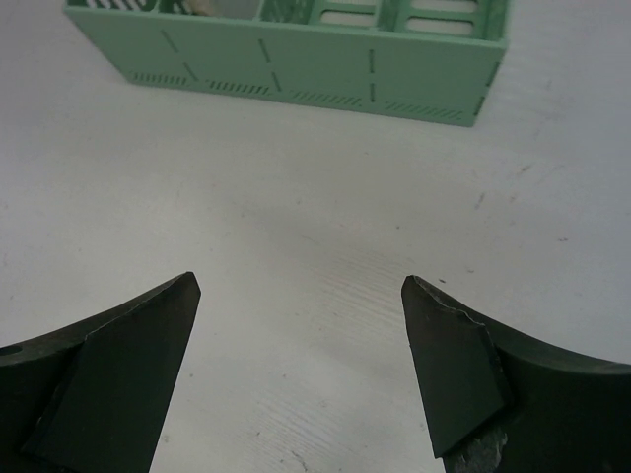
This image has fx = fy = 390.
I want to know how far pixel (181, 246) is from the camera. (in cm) around 32.1 cm
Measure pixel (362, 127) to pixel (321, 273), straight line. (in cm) around 12.8 cm
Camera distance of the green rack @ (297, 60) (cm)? around 28.4 cm
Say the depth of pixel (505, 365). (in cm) around 7.3 cm
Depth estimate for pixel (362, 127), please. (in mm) around 324 mm
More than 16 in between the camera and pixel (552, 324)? no
